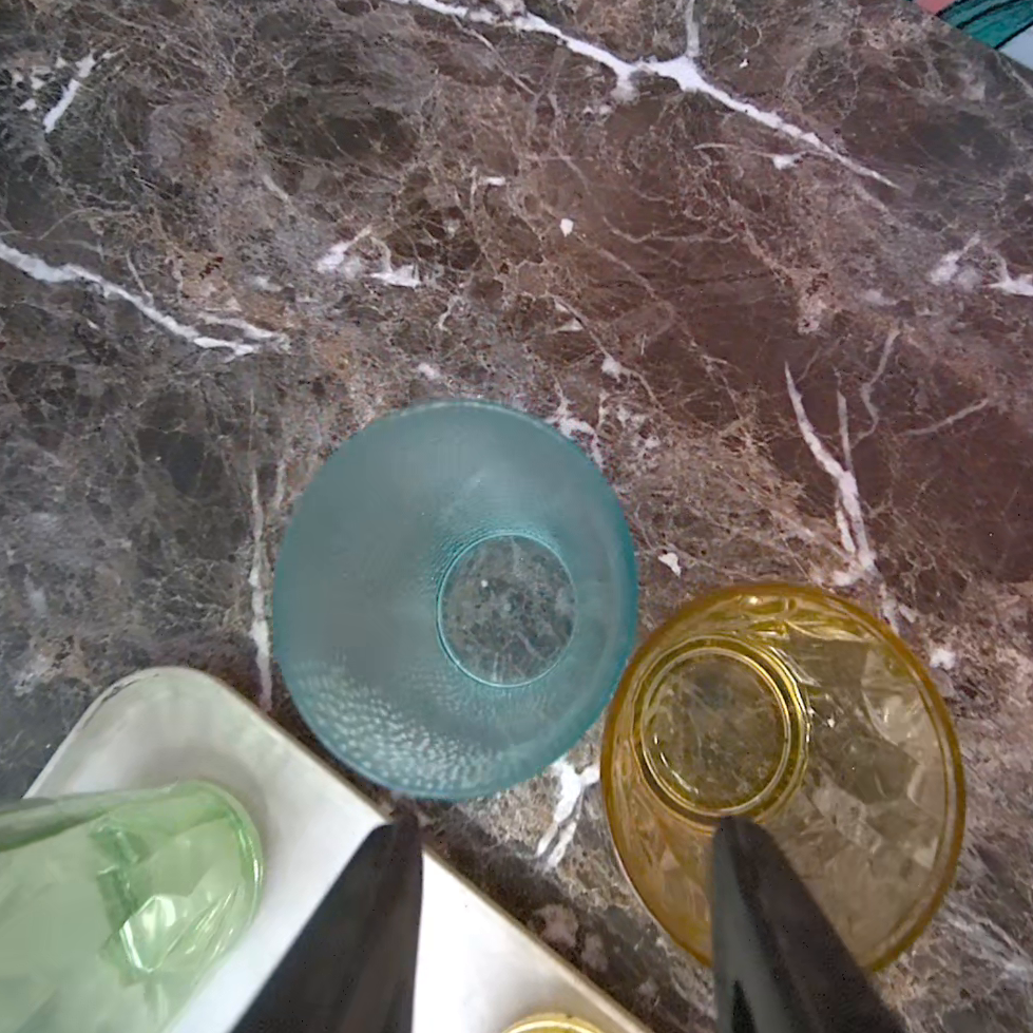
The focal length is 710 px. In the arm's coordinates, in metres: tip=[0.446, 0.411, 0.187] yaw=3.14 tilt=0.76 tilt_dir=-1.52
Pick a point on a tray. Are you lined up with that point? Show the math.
Tray: pixel (213, 734)
Going straight down, the gripper lands at: (574, 749)
Gap right in the picture ≈ -0.130 m
Gap up in the picture ≈ 0.006 m
Picture right, in the arm's axes = (cos(yaw), sin(yaw)) = (cos(3.14), sin(3.14)) = (-1.000, 0.002)
Picture up, in the arm's axes = (-sin(yaw), cos(yaw)) = (-0.002, -1.000)
Move = gap right × picture right + gap up × picture up = -0.130 × (-1.000, 0.002) + 0.006 × (-0.002, -1.000) = (0.130, -0.006) m
New position = tip + move = (0.446, 0.411) + (0.130, -0.006) = (0.576, 0.405) m
Distance to move = √(0.130² + (-0.006)²) = 0.130 m
Lined up (within 0.02 m)? 0.130 ≥ 0.02, so no
